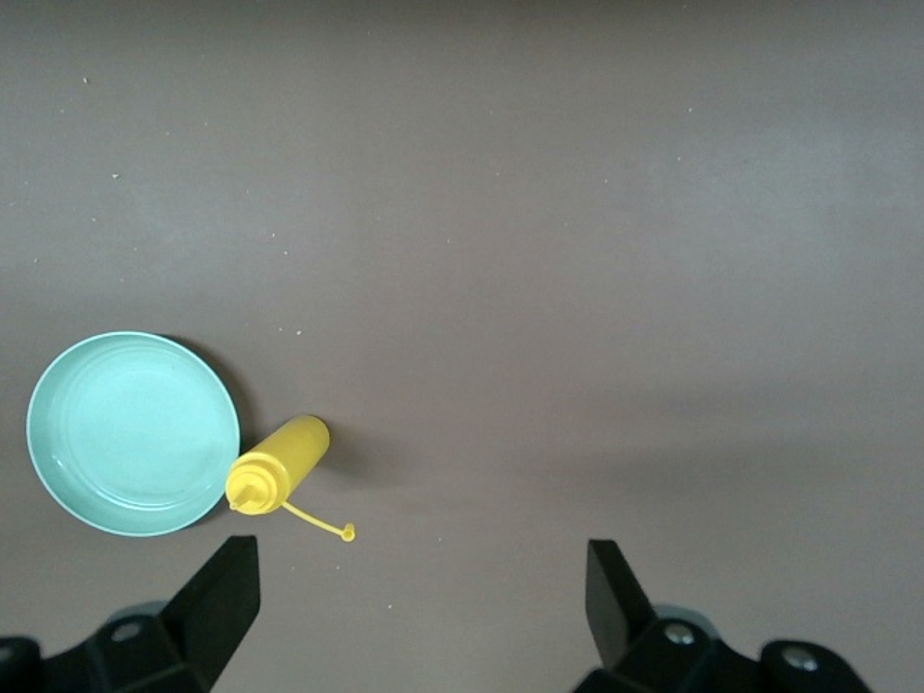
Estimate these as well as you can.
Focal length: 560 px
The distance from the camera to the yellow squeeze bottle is 402 millimetres.
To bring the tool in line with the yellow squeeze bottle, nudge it left.
